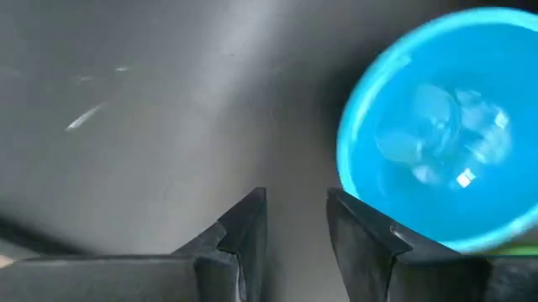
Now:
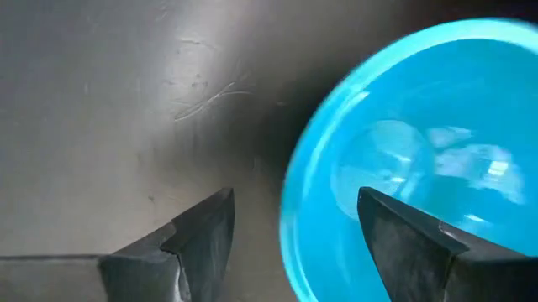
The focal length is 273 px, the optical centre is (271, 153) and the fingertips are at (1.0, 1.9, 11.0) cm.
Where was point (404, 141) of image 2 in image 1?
[437, 104]
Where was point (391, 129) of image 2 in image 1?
[427, 94]
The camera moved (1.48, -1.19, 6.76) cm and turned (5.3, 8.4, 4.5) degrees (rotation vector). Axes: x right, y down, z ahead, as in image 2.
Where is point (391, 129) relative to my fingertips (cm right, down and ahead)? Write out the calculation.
Same point in image 1: (427, 94)
Lens distortion: small, but the shift is too small to rely on once the turn is undone
Depth by eye ≈ 14.3 cm
Right of the camera = (x − centre x) × depth ÷ focal length = (391 − 271) × 14.3 ÷ 273 = 6.3 cm
Down from the camera = (y − centre y) × depth ÷ focal length = (129 − 153) × 14.3 ÷ 273 = -1.3 cm
Offset = (right, down, depth) − fingertips = (6.3, -1.3, 14.3) − (1.0, 1.9, 11.0) = (5.3, -3.2, 3.3) cm
Is that point where the fingertips would close? no
